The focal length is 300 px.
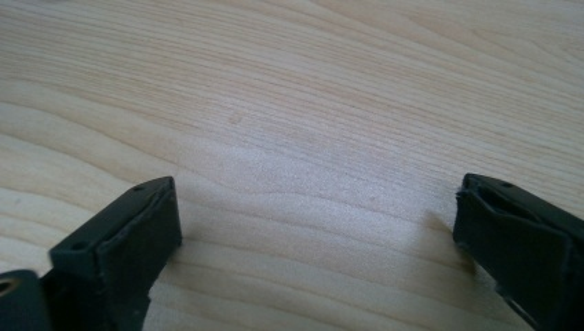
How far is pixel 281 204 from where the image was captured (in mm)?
104

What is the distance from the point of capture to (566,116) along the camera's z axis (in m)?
0.122

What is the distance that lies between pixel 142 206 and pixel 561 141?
14.9 centimetres

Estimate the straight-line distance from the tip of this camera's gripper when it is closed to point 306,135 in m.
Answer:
0.019

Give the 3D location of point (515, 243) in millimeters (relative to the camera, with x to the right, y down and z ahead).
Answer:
(50, 17, 66)

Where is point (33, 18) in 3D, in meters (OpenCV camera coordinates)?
(-0.129, -0.073, 0.149)

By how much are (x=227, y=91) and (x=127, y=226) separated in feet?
0.261

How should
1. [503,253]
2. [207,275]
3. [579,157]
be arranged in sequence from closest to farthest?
[503,253] < [207,275] < [579,157]

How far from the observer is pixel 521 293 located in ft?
0.214

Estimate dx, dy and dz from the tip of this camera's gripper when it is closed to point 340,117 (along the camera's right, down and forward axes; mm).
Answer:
(11, -26, 9)

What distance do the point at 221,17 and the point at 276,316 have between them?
0.452ft

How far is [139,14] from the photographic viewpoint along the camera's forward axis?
151 millimetres

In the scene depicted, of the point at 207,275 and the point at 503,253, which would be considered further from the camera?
the point at 207,275

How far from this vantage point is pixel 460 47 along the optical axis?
0.461 ft

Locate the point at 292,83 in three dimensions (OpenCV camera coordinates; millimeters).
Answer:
(1, -35, 130)

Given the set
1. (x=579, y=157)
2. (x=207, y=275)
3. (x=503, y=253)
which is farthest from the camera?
(x=579, y=157)

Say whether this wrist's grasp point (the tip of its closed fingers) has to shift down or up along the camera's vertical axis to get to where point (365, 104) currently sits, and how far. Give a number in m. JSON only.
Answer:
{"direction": "up", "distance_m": 0.032}

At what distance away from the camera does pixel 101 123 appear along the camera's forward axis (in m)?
0.120

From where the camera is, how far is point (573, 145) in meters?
0.116

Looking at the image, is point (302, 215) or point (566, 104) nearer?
point (302, 215)

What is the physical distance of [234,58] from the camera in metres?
0.137

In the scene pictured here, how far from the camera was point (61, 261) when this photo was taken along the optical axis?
0.173 feet

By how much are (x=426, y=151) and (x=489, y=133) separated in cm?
2.8

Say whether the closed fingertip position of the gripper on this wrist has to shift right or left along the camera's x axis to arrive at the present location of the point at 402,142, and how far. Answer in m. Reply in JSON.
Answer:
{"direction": "right", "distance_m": 0.034}

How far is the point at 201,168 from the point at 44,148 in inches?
2.47

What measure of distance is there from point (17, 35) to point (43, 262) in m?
0.118

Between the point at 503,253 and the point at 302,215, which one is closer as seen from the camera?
the point at 503,253
